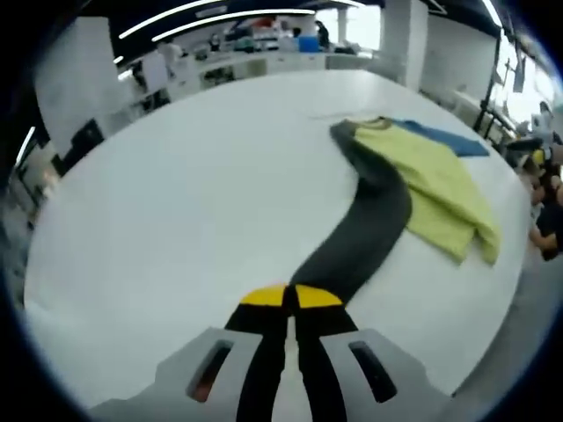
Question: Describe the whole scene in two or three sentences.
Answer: A wide-angle view looks across a large white table with a yellow-green and dark grey garment on it and a piece of blue fabric beside it. A gripper with black and yellow fingers reaches in from the bottom edge. Behind the table is a bright indoor workspace with strip lights, pillars and cluttered desks.

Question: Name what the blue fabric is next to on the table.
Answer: The yellow-green garment

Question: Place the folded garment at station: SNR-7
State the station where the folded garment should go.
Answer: SNR-7

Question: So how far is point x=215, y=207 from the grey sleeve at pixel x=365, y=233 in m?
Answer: 0.199 metres

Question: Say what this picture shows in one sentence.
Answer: A gripper with yellow-tipped fingers is at the end of a dark grey sleeve of a yellow-green garment lying on a white table.

